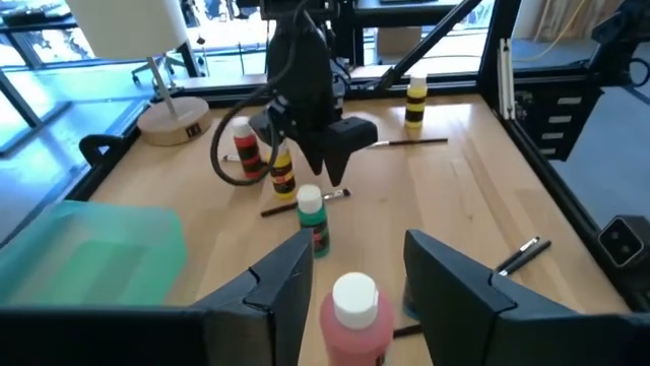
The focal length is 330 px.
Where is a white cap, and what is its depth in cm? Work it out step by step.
Location: (355, 294)
Endpoints: (355, 272), (355, 328)
Apparent span = 328 - 272 = 56 px
Real span ≈ 3.2 cm
Distance from the camera = focal length * real span / apparent span = 330 * 3.2 / 56 = 18.9 cm
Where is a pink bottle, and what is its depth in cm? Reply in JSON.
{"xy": [358, 319], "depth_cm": 19.3}
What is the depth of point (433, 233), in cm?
43.1
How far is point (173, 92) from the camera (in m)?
0.77
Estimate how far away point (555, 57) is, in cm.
268.8
